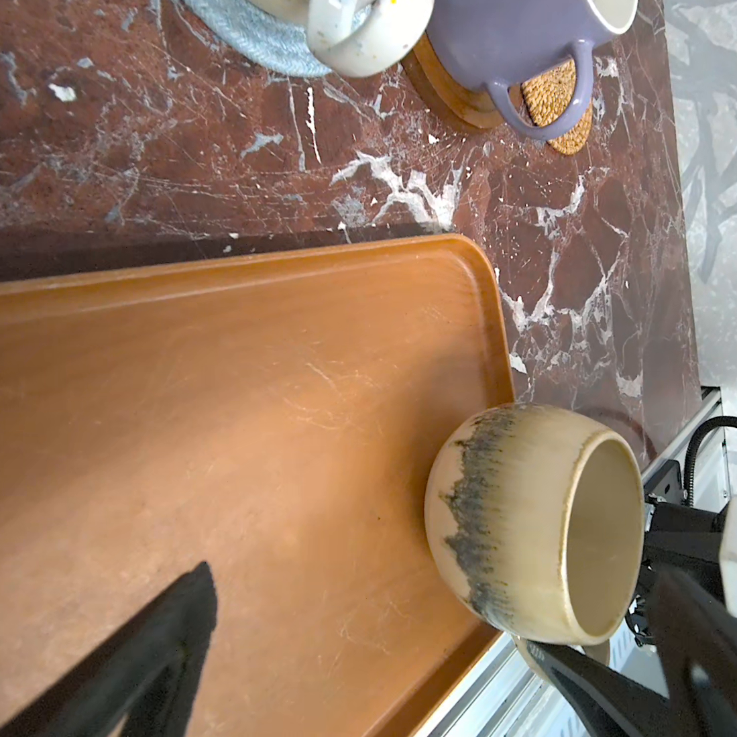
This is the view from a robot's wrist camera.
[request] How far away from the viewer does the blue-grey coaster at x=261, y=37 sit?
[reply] Approximately 18.8 cm
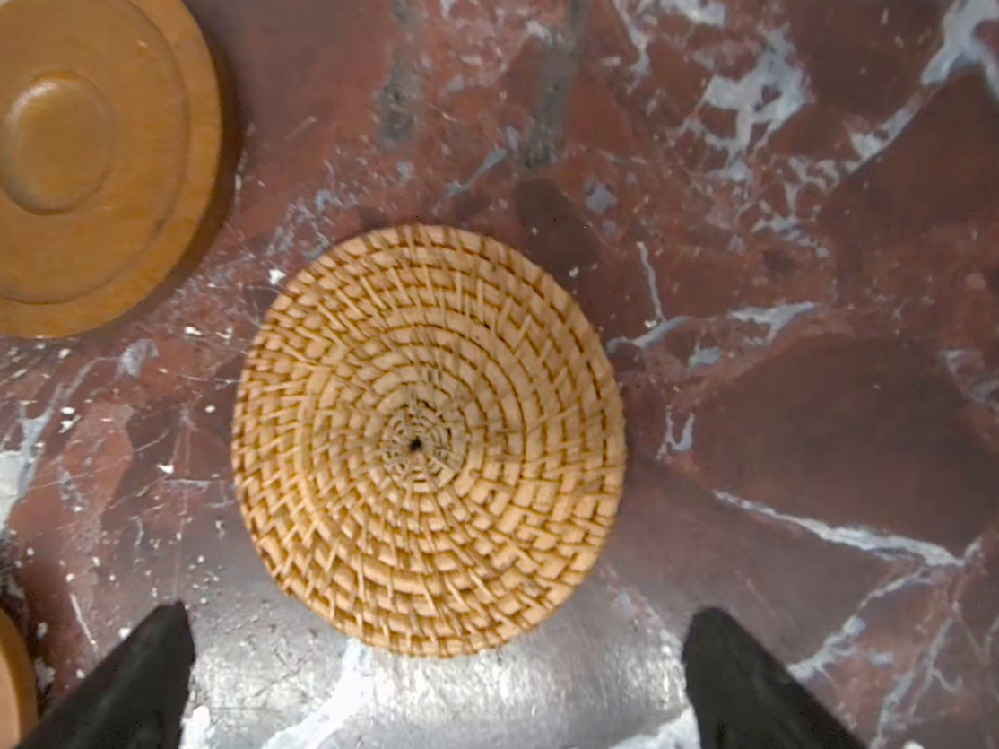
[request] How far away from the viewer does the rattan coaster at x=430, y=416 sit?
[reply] Approximately 16.4 cm
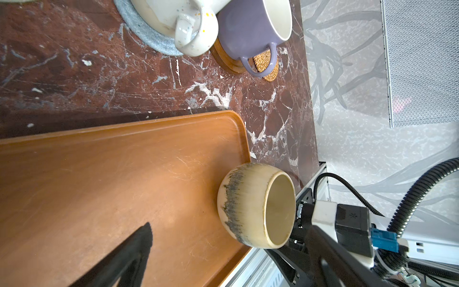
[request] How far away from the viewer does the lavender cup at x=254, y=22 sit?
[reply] Approximately 20.9 cm
